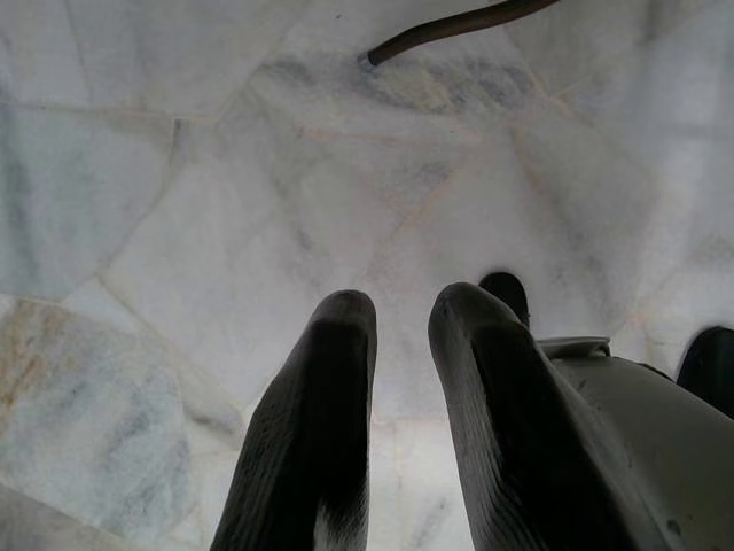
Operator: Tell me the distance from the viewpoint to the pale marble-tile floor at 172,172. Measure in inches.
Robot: Roughly 28.0 in.
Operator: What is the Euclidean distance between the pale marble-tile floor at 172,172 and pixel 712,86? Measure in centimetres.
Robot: Roughly 76.1 cm.
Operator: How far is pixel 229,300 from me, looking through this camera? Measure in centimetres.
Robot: Roughly 70.2 cm.
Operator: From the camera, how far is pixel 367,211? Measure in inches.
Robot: Roughly 26.1 in.
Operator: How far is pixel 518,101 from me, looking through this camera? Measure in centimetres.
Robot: Roughly 62.7 cm.
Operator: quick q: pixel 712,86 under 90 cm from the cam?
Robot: Yes.
